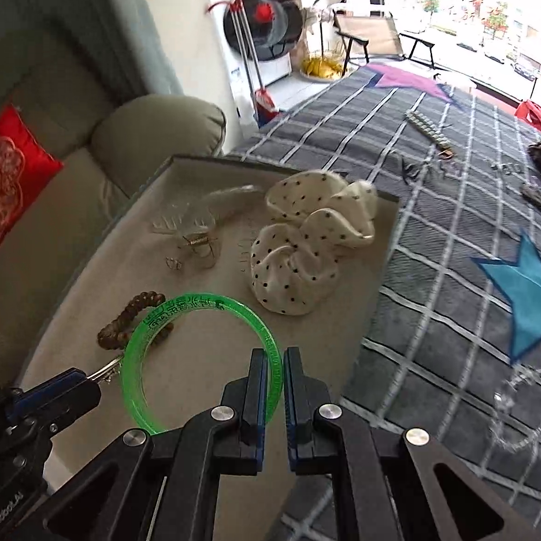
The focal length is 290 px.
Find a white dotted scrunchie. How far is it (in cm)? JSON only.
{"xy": [320, 211], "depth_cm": 15.6}
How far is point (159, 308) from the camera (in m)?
0.133
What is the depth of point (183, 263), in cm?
21.1
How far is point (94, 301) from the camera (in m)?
0.206
